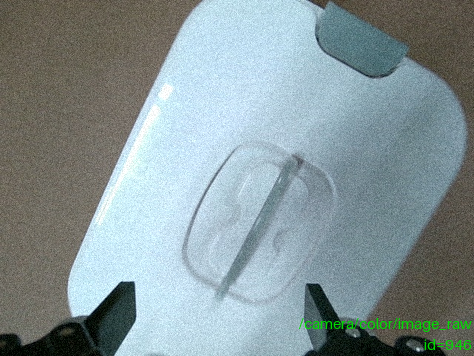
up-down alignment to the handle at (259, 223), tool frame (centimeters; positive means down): -2.2
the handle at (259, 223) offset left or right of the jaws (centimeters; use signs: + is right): 2.7
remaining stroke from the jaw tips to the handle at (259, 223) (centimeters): 7.1
